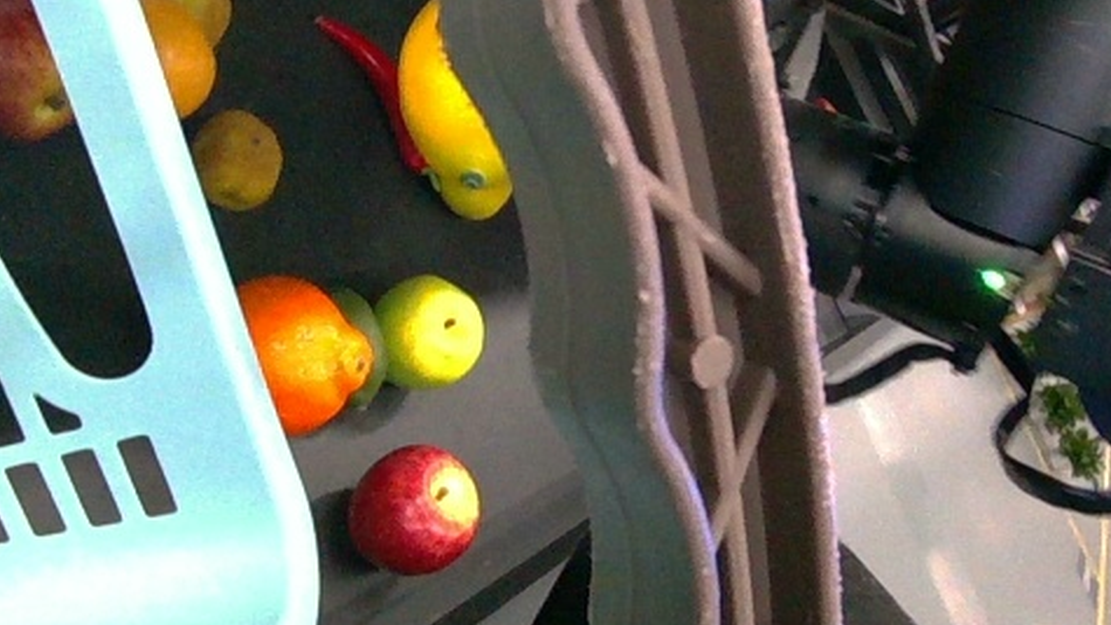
Query: What width must the gripper clear to close on the red apple seen at (412, 511)?
Result: 3.0 inches
Query: the depth at the teal basket seen at (94, 534)?
Result: 9.6 inches
